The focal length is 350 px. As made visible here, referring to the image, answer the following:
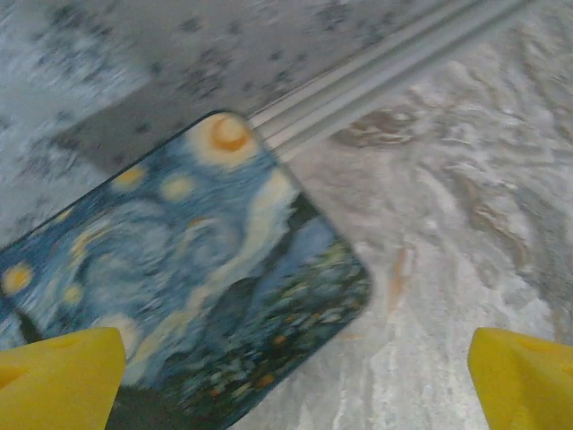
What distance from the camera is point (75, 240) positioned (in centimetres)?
17.0

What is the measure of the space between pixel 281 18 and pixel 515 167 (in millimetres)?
204

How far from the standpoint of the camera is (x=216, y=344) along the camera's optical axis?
0.160 meters

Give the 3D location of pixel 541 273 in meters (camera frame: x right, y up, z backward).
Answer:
(0.176, -0.041, -0.244)

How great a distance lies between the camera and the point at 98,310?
0.163 m

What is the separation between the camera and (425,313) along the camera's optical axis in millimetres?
236

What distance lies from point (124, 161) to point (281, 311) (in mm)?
190

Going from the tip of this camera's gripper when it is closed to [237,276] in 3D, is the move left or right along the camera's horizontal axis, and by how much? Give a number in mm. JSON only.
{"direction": "left", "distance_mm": 27}

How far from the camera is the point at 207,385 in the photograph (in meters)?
0.156

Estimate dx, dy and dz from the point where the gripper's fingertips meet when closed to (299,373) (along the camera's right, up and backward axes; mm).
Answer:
(4, -67, -133)

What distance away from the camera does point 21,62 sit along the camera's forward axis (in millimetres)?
163

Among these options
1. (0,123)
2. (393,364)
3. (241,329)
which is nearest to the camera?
(241,329)

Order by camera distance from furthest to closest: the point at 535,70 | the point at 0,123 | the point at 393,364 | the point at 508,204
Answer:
the point at 535,70 → the point at 508,204 → the point at 393,364 → the point at 0,123

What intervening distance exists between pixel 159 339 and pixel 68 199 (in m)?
0.175

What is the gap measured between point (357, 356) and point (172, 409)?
0.402 feet

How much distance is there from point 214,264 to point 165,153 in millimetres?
63

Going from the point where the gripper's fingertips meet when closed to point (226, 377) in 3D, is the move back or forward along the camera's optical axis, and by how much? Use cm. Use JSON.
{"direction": "forward", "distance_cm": 6.4}

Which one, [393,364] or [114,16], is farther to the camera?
[393,364]

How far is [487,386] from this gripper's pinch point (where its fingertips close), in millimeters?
48

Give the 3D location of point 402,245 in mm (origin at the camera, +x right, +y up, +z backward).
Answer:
(79, -21, -248)

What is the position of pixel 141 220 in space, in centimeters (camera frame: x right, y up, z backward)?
(-7.4, -0.3, -17.2)

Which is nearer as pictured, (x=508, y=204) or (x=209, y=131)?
(x=209, y=131)

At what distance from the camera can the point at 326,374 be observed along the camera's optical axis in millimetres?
226

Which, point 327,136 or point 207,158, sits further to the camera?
point 327,136

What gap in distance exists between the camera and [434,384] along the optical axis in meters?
0.225

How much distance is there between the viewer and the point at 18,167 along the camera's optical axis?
21.5 centimetres

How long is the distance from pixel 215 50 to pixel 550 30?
0.283 meters
